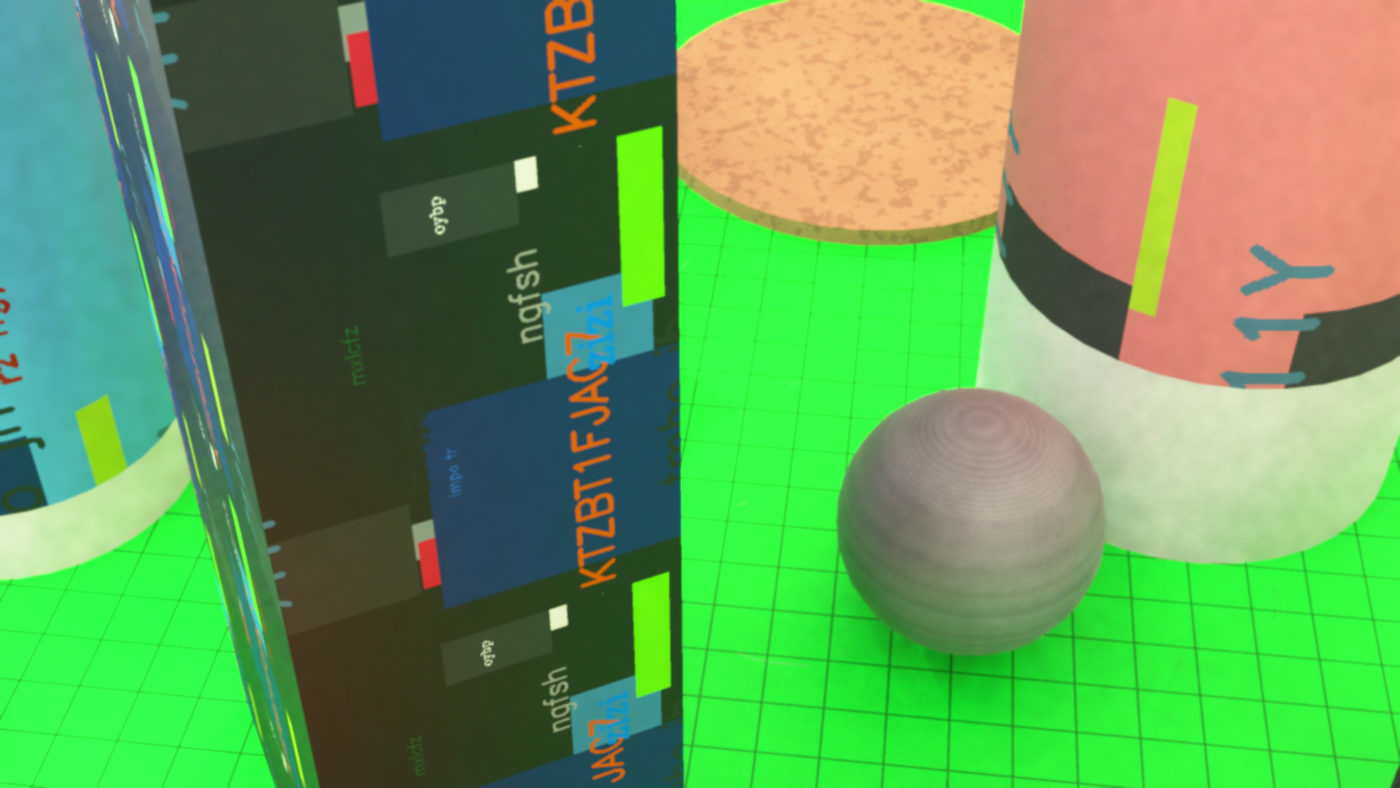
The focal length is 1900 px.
- true distance the coaster at column 849, row 119 to the ball at column 971, row 521 (cm): 16.2
- more distant: the ball at column 971, row 521 or the coaster at column 849, row 119: coaster
- the spot at pixel column 497, row 503 camera distance (cm): 17.6
- the spot at pixel column 228, row 453 distance from lens (cm): 18.2
